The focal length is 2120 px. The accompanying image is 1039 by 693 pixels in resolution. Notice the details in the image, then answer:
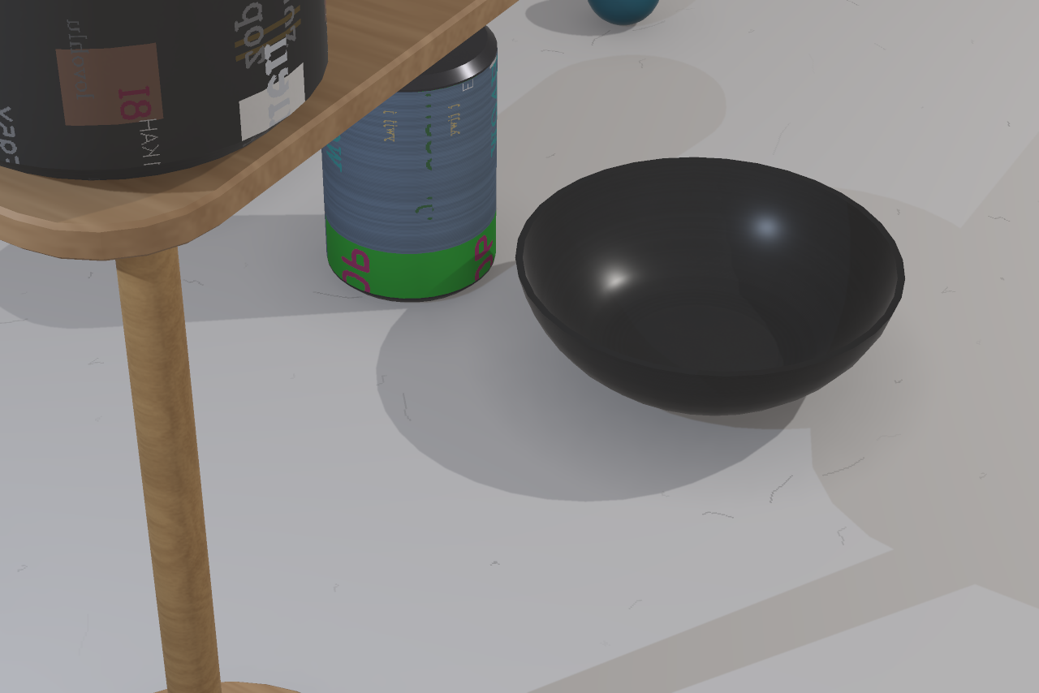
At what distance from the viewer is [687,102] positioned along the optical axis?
1.04 m

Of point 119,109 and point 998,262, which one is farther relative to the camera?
point 998,262

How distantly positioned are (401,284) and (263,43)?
1.651 ft

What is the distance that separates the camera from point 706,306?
2.949ft

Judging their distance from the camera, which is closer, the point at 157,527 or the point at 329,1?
the point at 329,1

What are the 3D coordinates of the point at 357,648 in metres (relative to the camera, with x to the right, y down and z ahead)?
(-0.056, 0.105, 0.737)

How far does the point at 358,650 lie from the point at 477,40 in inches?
10.47

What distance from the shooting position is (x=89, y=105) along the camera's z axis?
1.254ft

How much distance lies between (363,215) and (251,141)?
47.3 centimetres

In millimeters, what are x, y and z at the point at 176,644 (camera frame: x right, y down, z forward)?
(-99, 86, 608)

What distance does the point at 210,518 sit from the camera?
792mm

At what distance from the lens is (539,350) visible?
2.884 ft

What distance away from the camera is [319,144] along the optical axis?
1.382 feet

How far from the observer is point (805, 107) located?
1043 millimetres

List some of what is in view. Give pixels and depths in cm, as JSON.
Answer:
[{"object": "bowl", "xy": [709, 281], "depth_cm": 90.8}]

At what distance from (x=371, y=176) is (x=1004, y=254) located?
0.944ft

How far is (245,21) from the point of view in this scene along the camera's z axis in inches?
15.21

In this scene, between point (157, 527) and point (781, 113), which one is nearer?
point (157, 527)
